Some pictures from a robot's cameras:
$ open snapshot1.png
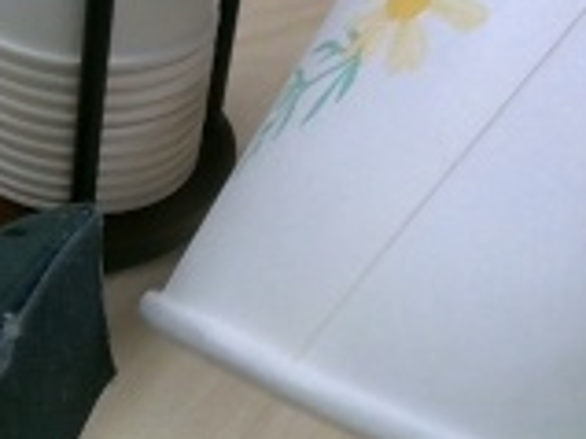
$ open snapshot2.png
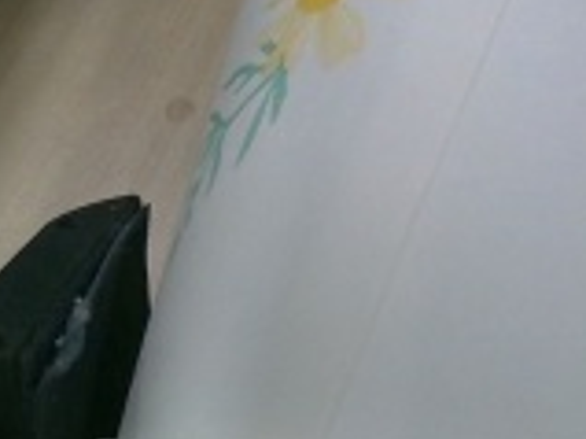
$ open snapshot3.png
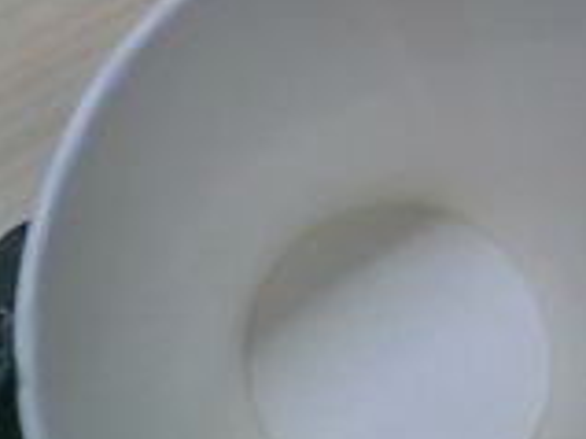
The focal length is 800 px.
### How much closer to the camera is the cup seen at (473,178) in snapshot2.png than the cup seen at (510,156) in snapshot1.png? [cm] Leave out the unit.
2.3

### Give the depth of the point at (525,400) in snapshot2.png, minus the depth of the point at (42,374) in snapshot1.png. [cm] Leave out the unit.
-2.3

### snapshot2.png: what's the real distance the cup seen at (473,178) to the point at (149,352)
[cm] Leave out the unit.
3.0

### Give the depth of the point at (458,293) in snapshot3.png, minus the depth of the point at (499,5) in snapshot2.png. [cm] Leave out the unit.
8.3

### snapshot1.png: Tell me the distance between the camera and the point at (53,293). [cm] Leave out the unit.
7.8

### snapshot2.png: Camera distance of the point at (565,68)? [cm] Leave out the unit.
5.9

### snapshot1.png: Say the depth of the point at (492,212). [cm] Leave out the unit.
7.8

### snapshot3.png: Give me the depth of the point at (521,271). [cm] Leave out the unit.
14.0

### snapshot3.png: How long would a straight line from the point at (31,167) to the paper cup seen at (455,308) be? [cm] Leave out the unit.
8.4

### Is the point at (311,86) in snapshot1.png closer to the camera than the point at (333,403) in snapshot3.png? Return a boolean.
True

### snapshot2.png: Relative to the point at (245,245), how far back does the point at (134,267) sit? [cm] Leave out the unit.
2.7

